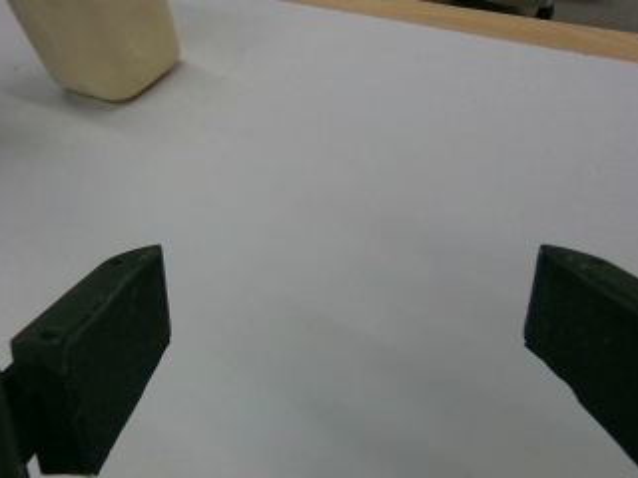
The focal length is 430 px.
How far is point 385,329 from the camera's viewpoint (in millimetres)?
185

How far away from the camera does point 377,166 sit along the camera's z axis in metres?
0.25

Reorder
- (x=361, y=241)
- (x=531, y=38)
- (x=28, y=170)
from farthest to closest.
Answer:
(x=531, y=38)
(x=28, y=170)
(x=361, y=241)

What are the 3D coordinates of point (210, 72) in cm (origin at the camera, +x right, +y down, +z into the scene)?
(-8.5, -13.0, 33.4)

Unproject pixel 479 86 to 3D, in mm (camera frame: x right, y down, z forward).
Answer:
(111, -105, 301)

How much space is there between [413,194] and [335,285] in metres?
0.07

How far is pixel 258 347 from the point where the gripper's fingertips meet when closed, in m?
0.09

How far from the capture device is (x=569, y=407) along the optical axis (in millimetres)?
161

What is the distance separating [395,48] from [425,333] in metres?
0.25

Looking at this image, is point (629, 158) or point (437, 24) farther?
point (437, 24)

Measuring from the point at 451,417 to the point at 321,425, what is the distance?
0.05 m

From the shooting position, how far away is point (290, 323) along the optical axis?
7.45 inches

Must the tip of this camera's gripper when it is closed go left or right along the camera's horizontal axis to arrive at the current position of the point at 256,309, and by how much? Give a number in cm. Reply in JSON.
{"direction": "left", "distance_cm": 3.4}

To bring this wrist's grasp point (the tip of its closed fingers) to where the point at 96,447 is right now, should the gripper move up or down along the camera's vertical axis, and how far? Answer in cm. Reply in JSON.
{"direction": "down", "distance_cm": 2.6}

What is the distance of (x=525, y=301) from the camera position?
191 mm

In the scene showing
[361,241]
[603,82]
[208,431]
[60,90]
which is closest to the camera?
[208,431]

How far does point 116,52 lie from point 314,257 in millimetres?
201

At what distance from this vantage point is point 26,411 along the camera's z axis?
61 mm

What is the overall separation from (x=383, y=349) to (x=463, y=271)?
2.18 inches

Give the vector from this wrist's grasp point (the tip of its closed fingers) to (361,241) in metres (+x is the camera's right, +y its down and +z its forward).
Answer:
(0.015, -0.005, 0.105)

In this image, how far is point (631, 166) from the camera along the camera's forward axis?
243 mm

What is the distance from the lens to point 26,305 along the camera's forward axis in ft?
0.66

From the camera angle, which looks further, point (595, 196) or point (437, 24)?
point (437, 24)

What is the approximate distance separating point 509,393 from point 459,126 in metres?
0.17

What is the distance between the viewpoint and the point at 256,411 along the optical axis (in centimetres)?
16.5

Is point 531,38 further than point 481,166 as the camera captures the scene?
Yes

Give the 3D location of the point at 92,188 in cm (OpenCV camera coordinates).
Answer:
(-13.5, -3.0, 25.4)
